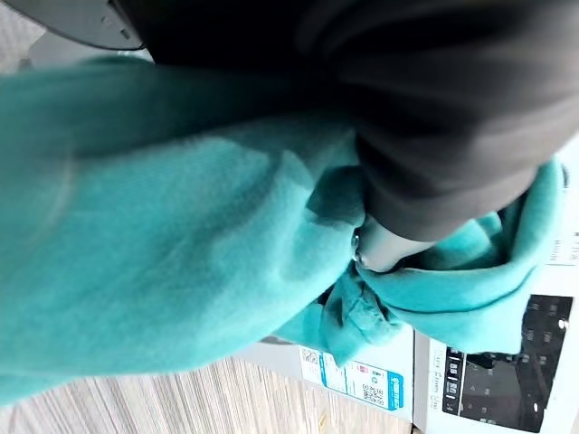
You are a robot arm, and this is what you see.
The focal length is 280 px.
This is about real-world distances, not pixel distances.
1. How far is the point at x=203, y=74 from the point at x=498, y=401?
362 millimetres
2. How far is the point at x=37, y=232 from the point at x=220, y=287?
51 millimetres
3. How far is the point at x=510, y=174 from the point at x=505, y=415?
328 millimetres
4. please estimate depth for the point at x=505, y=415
276 millimetres
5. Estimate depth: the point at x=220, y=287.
78 millimetres
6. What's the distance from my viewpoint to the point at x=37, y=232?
77 millimetres
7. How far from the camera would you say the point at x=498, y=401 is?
274 millimetres
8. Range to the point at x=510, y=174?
62 millimetres
